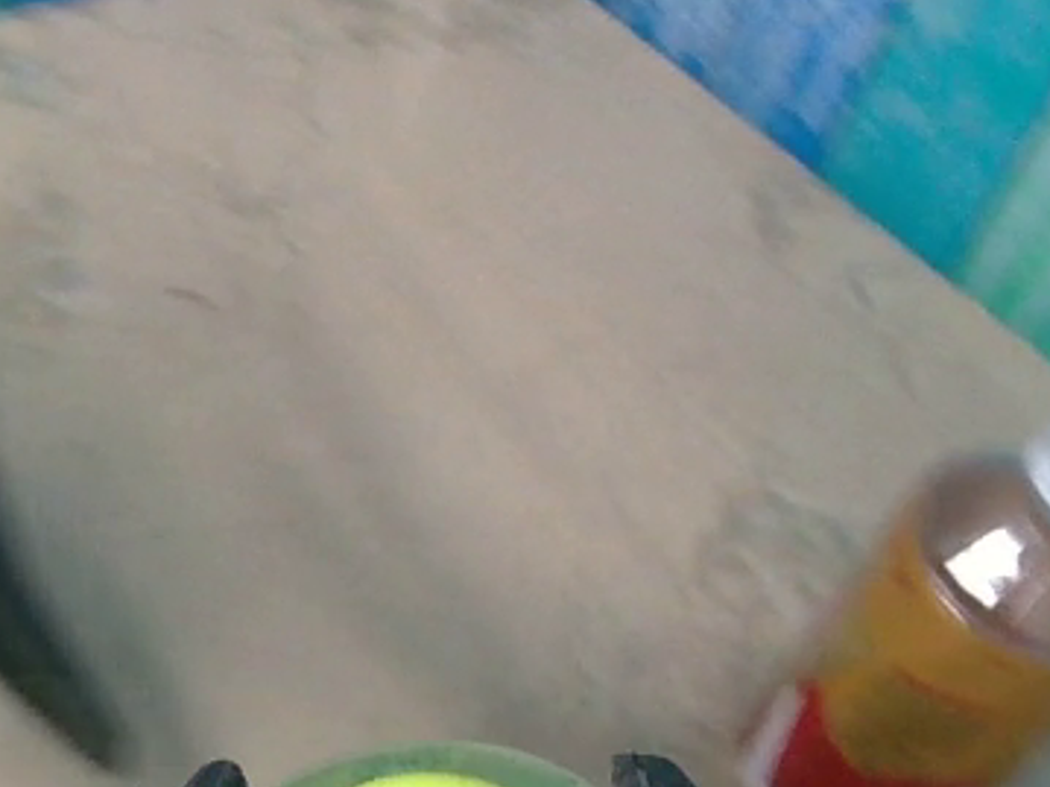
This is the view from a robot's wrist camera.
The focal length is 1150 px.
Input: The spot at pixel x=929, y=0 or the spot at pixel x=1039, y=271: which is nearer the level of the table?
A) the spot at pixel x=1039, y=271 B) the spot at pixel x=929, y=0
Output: A
